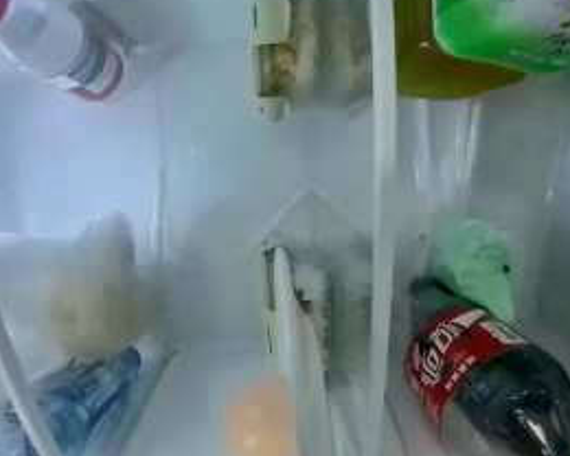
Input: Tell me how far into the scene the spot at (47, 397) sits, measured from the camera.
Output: about 19.3 cm
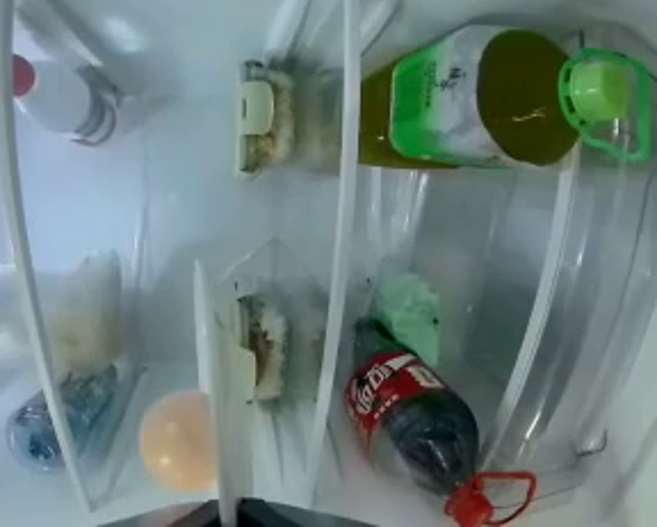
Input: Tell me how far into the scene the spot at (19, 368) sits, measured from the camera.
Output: about 25.2 cm
